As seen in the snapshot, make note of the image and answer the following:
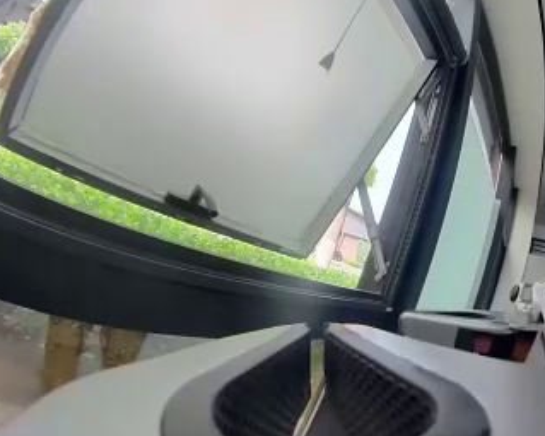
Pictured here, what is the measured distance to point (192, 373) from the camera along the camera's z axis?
2.70 inches

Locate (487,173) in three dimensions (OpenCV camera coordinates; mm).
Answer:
(1360, -274, 1282)

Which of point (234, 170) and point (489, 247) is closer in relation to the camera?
point (234, 170)

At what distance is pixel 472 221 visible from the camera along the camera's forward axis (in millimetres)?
1255

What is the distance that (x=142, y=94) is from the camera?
45.3cm

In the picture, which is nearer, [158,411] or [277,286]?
[158,411]

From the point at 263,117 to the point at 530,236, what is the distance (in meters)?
3.213

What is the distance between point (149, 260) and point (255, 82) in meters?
0.448

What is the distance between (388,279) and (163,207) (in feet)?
1.771

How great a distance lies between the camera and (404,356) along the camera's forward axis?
0.068 metres

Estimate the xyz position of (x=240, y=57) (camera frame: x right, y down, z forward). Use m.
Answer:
(-0.077, -0.334, 0.488)

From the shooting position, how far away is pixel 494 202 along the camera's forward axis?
64.75 inches

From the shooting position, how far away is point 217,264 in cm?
29.8

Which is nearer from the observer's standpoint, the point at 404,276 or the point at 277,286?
the point at 277,286

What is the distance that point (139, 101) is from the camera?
1.499 ft

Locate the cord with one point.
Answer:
[325, 64]

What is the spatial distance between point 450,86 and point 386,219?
0.450 meters

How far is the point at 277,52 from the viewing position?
509 mm
